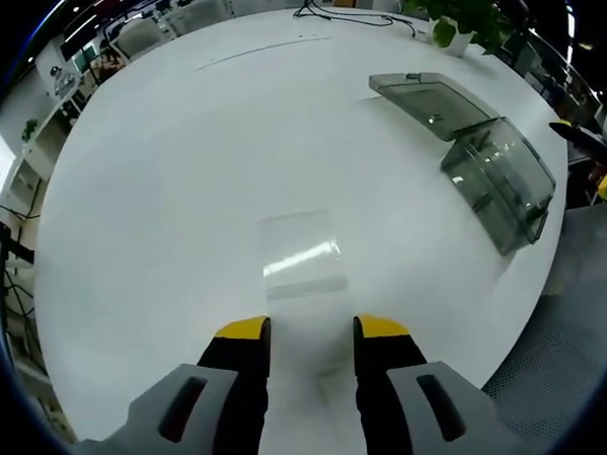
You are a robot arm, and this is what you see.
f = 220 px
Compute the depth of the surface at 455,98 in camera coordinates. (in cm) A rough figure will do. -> 19 centimetres
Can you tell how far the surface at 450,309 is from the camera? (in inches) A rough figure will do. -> 5 inches
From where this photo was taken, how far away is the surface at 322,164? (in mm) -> 170 millimetres
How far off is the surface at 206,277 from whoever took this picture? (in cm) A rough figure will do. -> 13 centimetres
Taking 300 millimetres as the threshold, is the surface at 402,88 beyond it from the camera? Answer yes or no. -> no
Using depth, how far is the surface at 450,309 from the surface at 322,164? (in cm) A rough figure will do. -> 15 centimetres
